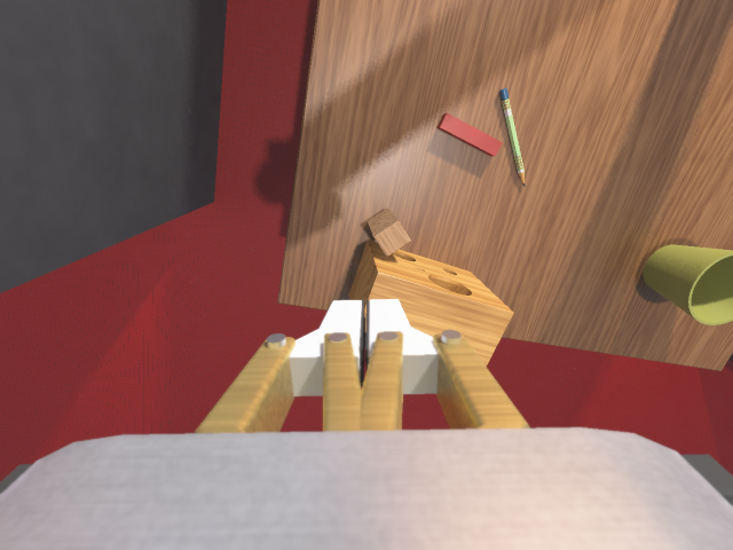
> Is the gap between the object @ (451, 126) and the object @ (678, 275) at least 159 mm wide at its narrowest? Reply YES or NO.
YES
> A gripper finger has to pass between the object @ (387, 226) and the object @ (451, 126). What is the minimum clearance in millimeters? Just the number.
102
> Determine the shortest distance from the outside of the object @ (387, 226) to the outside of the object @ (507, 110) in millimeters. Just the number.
151
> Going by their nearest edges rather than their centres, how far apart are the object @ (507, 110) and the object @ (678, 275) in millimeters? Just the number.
206
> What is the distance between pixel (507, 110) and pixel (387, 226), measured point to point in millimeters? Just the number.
190
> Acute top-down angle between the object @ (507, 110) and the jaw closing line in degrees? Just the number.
70
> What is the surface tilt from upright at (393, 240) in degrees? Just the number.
90
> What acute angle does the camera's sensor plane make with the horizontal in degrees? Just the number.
20
